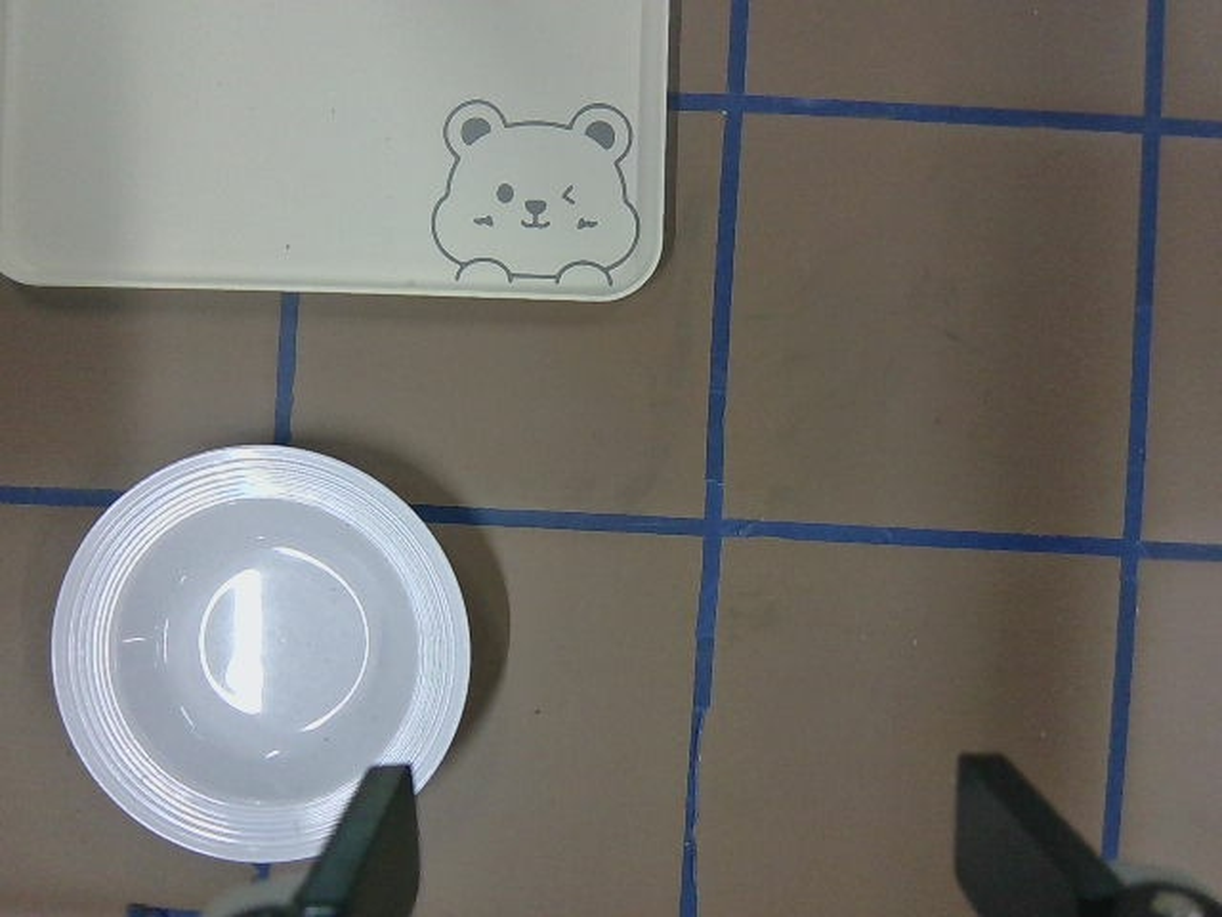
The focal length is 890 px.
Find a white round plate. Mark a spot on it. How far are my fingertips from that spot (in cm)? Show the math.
Where the fingertips would meet: at (680, 778), depth ≈ 16.0 cm
White round plate: at (260, 640), depth ≈ 49.6 cm
Forward = object depth − fingertip depth = 49.6 − 16.0 = 33.6 cm
Right of the fingertips ≈ -21.0 cm
Down from the fingertips ≈ 4.4 cm
Total distance = √(forward² + right² + down²) = √(33.6² + (-21.0)² + 4.4²) = 39.9 cm
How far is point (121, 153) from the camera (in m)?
0.496
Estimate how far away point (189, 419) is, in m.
0.502
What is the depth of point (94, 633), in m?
0.476
